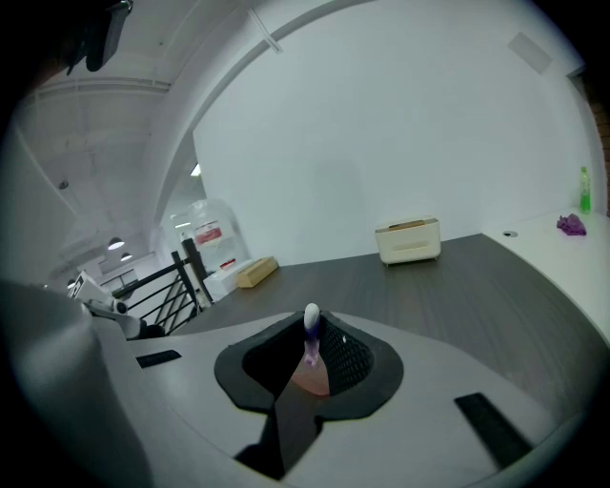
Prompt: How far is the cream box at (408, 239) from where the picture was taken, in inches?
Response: 15.3 inches

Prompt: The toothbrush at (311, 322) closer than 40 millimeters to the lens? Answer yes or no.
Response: No

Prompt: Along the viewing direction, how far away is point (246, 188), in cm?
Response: 80.3 centimeters

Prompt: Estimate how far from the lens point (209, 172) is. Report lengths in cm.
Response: 92.9 centimeters

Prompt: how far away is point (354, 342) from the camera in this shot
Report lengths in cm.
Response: 6.6 centimeters

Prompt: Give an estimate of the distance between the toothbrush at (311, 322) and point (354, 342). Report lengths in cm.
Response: 3.7 centimeters

